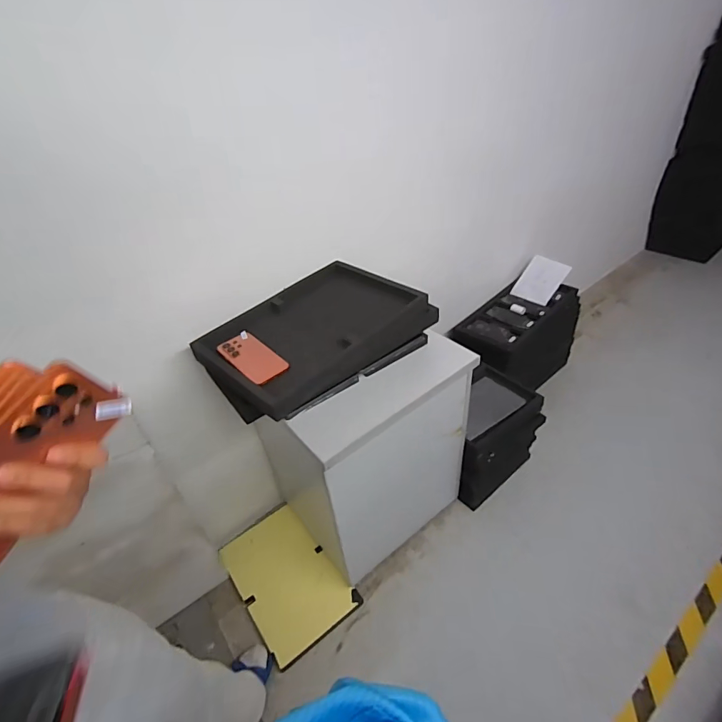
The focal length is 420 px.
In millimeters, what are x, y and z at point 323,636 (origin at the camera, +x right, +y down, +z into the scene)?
(-104, 738, 1102)

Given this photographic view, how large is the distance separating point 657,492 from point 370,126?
65.36 inches

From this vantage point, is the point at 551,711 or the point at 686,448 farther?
the point at 686,448

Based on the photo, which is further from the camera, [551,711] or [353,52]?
[353,52]

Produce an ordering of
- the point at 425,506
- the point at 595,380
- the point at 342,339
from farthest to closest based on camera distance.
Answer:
the point at 595,380 → the point at 425,506 → the point at 342,339

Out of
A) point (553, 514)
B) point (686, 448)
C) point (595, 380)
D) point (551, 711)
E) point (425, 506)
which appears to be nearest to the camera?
point (551, 711)

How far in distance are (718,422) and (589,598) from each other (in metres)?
0.959

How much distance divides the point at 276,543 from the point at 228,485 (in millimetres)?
281

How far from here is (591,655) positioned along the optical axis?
102.2 cm

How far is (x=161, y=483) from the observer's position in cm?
99.8

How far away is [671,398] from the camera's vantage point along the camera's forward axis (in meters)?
1.701

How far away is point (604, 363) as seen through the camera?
73.24 inches

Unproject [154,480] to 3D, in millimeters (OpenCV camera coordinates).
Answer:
(-495, 288, 979)

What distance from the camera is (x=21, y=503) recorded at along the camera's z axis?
318mm

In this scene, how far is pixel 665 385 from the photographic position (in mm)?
1744

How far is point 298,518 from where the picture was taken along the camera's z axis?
1344 mm

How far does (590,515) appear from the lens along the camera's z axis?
4.571 ft

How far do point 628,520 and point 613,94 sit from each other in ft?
6.484

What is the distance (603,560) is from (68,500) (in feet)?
4.417

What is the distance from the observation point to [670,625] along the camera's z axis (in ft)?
3.495

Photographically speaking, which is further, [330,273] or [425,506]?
[425,506]

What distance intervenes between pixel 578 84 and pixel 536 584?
7.623 ft

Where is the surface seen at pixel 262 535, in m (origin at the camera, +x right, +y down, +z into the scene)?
(-0.317, 0.558, 1.312)
